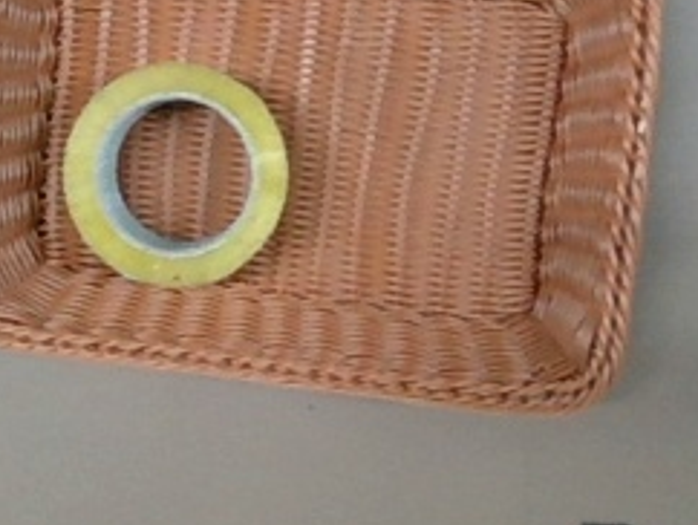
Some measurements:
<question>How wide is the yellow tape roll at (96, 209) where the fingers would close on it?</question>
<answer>112 millimetres</answer>
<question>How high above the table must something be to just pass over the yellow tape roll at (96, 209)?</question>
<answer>51 millimetres</answer>
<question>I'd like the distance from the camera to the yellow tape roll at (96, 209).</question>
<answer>570 millimetres</answer>
